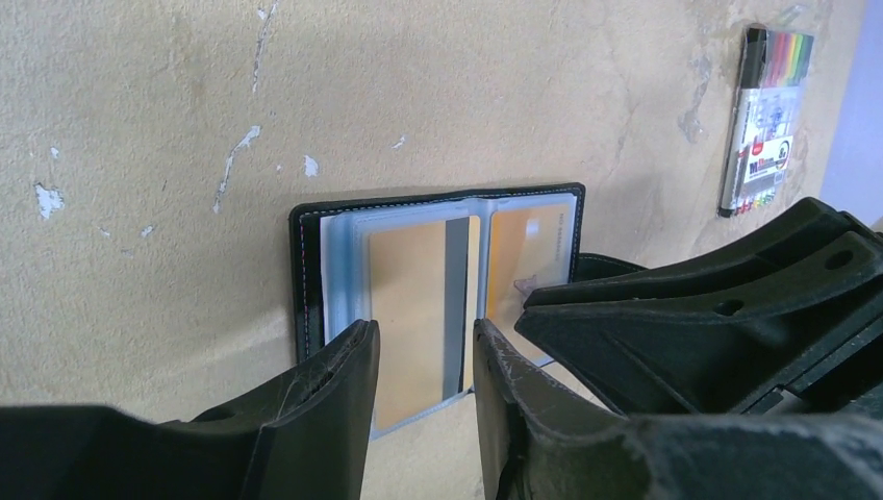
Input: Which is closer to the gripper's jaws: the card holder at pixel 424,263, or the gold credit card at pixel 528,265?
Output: card holder
